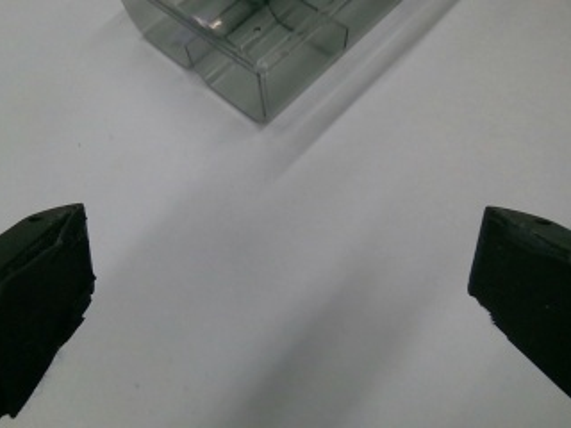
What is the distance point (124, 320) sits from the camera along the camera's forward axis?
0.179m

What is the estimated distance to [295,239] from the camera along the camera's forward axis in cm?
19.0

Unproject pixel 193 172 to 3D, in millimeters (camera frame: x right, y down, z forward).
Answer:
(-50, -23, 207)

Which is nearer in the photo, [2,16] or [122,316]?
[122,316]

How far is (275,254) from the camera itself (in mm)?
187

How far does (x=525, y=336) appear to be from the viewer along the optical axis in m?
0.082

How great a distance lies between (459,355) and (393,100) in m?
0.131

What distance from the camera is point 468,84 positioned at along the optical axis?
0.217 meters

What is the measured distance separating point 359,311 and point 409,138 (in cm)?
9.4

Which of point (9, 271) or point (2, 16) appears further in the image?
point (2, 16)

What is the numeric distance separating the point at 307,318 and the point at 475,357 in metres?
0.071

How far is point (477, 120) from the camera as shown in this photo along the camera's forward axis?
0.209 m

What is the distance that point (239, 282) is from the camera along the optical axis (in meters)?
0.183

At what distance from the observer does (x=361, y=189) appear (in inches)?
7.79

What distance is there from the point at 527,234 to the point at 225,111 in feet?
0.571

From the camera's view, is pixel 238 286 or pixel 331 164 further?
pixel 331 164

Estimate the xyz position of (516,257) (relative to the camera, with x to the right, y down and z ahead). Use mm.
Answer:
(46, 9, 82)
